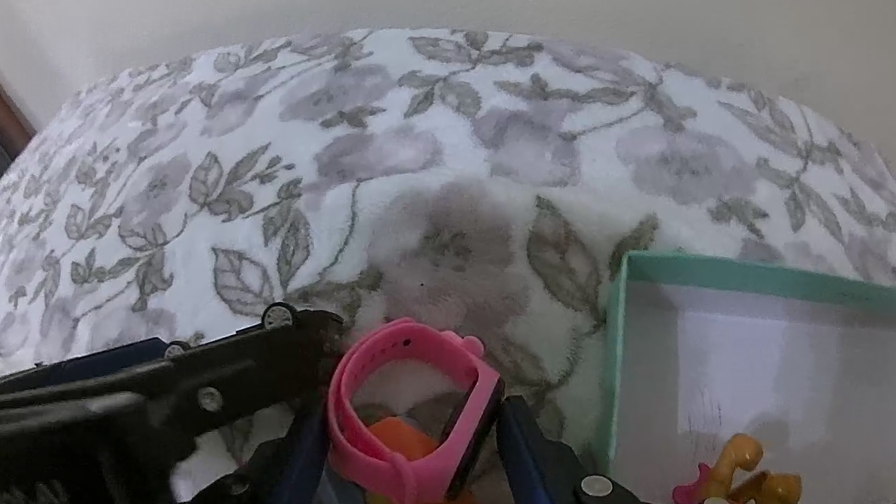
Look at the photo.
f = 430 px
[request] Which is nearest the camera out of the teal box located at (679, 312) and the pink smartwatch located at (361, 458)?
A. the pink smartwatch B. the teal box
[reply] A.
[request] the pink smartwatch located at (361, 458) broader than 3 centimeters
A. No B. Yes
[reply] B.
